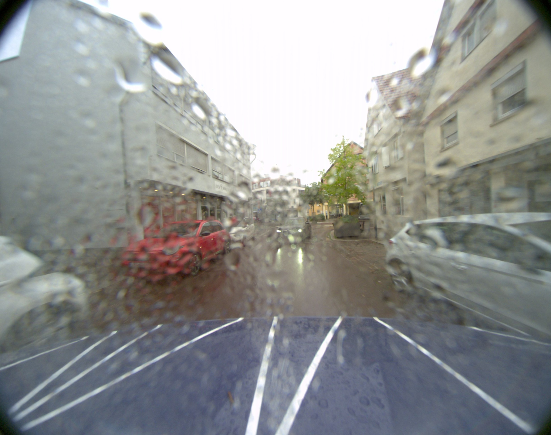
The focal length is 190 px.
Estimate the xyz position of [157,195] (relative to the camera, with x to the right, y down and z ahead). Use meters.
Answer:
(-5.90, -1.21, 9.59)

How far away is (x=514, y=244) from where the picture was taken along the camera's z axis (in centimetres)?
209

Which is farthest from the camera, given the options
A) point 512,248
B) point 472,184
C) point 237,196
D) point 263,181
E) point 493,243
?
point 263,181

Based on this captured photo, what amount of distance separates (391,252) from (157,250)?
5.31 metres

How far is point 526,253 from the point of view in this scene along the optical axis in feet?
6.44

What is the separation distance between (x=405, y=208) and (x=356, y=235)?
135 inches

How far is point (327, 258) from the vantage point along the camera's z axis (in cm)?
751

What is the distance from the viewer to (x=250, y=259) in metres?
7.82

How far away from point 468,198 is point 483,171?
243 centimetres

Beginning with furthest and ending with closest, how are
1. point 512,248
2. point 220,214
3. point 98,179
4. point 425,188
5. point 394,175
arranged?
point 220,214 → point 394,175 → point 425,188 → point 98,179 → point 512,248

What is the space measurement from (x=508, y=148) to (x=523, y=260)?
6.21 metres

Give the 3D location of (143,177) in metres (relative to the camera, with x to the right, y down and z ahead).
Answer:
(-5.54, -1.76, 8.03)

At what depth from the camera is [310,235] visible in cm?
1560

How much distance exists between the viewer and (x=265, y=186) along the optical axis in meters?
56.1

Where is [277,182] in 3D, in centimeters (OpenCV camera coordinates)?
(30, -1046, 5420)

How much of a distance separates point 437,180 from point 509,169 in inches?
139

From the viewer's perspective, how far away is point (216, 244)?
21.9 ft

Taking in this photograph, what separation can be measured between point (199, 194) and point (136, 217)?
4.79m

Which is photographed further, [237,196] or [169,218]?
[237,196]

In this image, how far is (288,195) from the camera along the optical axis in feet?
181

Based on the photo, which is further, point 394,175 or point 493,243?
point 394,175

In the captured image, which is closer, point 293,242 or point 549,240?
point 549,240

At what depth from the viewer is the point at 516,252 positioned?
2.03 meters
